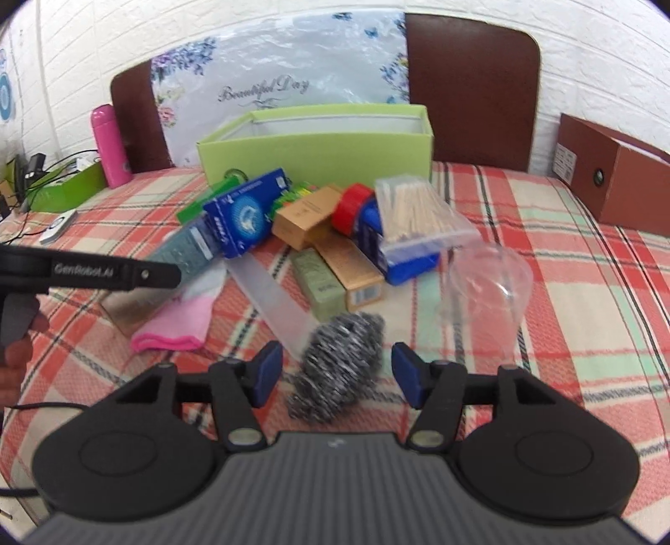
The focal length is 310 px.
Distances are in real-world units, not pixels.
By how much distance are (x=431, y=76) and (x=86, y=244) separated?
1.891ft

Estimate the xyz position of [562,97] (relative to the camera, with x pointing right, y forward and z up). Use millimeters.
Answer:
(375, 351, 289)

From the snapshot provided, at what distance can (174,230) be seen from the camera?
13.91 inches

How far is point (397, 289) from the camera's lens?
25.0cm

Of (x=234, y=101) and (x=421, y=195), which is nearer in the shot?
(x=421, y=195)

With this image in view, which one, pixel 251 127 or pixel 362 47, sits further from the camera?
pixel 251 127

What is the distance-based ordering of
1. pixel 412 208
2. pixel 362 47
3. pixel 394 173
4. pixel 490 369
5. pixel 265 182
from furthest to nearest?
1. pixel 362 47
2. pixel 394 173
3. pixel 265 182
4. pixel 412 208
5. pixel 490 369

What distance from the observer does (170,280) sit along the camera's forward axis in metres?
0.18

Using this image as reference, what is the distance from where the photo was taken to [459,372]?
0.09 metres

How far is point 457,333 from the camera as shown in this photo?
0.21 m

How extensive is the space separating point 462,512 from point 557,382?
0.19 metres

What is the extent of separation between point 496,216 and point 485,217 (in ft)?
0.05

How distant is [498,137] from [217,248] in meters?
0.44

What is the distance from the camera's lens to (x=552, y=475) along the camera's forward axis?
37 mm

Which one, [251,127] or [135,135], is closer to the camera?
[251,127]

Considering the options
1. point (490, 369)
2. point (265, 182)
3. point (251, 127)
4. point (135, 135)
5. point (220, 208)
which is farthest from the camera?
point (135, 135)

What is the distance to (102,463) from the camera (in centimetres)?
3.7

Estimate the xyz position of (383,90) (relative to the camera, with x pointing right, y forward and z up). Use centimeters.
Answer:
(7.3, 41.5, 27.6)

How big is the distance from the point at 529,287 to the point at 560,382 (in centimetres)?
9.6

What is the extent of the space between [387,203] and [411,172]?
0.11m

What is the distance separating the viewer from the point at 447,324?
8.50 inches

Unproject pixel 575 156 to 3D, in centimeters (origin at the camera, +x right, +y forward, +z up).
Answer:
(35.3, 33.3, 16.9)

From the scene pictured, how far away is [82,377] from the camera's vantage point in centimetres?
18.4
